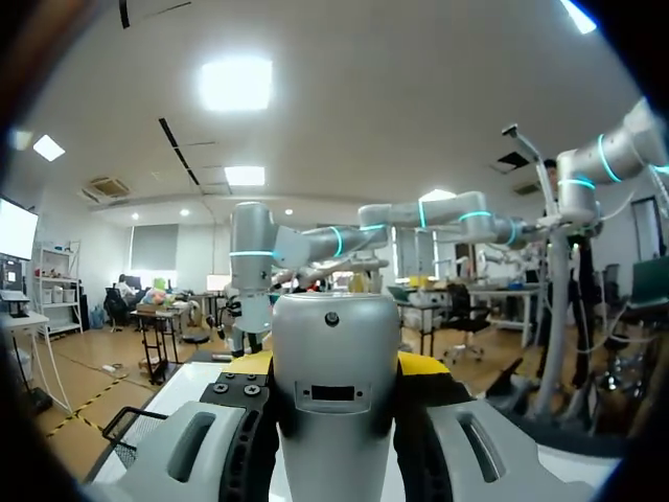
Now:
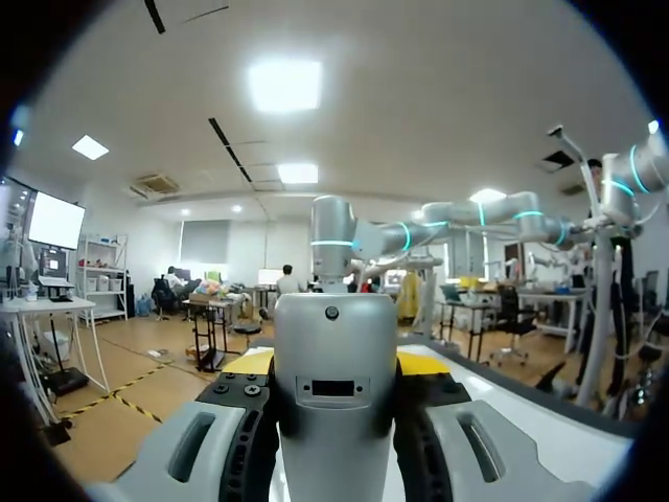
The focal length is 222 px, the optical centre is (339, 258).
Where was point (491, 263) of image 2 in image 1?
[442, 261]
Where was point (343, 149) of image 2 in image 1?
[290, 150]
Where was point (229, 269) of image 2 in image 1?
[178, 275]
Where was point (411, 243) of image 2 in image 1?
[343, 248]
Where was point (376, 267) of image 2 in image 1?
[319, 271]
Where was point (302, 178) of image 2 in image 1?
[249, 180]
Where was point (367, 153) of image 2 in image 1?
[314, 155]
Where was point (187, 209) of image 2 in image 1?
[137, 214]
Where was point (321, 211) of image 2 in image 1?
[239, 220]
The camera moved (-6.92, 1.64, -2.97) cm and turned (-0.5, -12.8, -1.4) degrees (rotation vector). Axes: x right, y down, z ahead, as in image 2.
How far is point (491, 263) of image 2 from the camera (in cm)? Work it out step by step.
In image 1: (442, 261)
Lens distortion: too large to triangulate
Depth by eye ≈ 431.3 cm
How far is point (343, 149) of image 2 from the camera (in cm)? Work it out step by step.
In image 1: (290, 150)
Lens distortion: too large to triangulate
Depth by eye ≈ 264.3 cm
